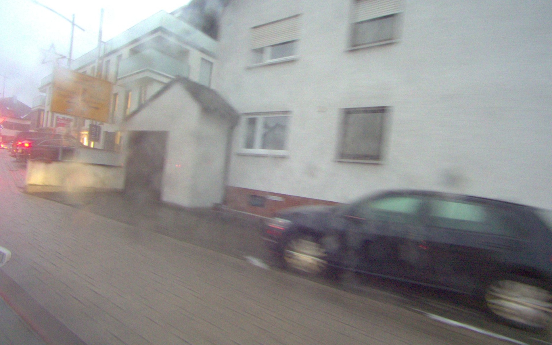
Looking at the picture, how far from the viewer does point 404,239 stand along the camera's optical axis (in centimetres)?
370

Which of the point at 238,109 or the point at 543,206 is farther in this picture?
the point at 238,109

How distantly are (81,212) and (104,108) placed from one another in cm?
536

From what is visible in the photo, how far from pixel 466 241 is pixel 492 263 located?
0.34 metres

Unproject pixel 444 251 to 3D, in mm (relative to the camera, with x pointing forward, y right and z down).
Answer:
(3495, 2065, 850)

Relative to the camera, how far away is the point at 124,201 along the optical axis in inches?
340

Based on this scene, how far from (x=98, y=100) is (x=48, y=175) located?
308cm

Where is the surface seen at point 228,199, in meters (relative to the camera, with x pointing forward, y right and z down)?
(9.52, -1.62, 0.62)

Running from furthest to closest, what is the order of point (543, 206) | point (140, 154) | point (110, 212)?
1. point (140, 154)
2. point (110, 212)
3. point (543, 206)

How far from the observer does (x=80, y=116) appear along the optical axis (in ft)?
32.5

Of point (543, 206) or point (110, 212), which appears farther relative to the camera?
point (110, 212)

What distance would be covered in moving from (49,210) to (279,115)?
628 centimetres

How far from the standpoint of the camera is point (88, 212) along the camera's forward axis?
22.0 ft

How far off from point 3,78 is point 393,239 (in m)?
11.5

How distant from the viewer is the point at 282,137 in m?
8.84

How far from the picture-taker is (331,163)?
7.50 m

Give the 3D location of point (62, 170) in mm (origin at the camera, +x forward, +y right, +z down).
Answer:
(9168, -6935, -288)

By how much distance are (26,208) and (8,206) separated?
445 mm

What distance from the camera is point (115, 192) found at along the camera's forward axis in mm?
10471

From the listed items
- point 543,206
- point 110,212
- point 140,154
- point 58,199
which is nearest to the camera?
point 543,206

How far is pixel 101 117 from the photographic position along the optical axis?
34.1ft

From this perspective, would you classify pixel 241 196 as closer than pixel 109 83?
Yes

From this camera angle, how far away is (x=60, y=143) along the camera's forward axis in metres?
15.8
